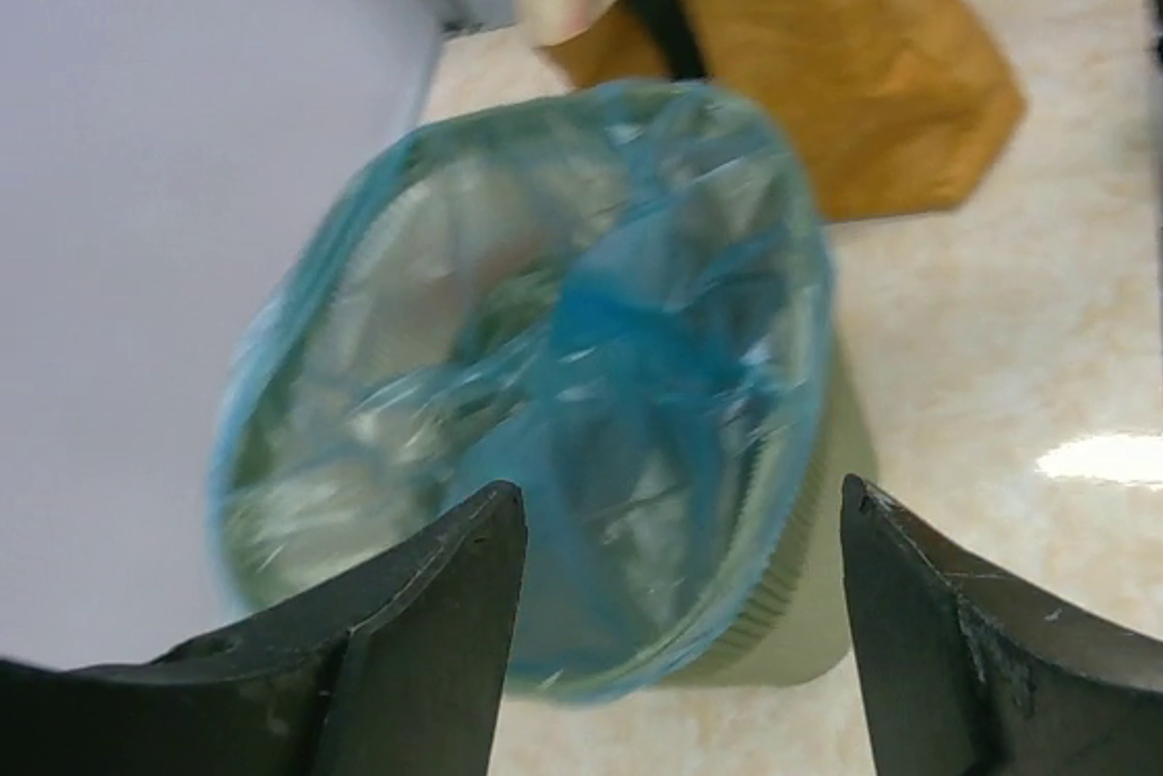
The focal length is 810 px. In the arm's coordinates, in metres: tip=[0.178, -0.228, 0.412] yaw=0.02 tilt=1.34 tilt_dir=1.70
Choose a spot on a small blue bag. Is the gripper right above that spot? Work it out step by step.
Small blue bag: at (563, 296)
Going straight down, the gripper lands at: (954, 692)
Offset right in the image ~ -0.108 m
Offset up in the image ~ 0.141 m
Image right, in the arm's axes = (cos(yaw), sin(yaw)) = (cos(0.02), sin(0.02)) = (1.000, 0.020)
Image up, in the arm's axes = (-sin(yaw), cos(yaw)) = (-0.020, 1.000)
Move = offset right * image right + offset up * image up = -0.108 * (1.000, 0.020) + 0.141 * (-0.020, 1.000) = (-0.111, 0.139) m
New position = tip + move = (0.178, -0.228) + (-0.111, 0.139) = (0.067, -0.089) m
Distance to move = sqrt((-0.111)**2 + 0.139**2) = 0.178 m
Lined up (within 0.02 m)? 0.178 >= 0.02, so no
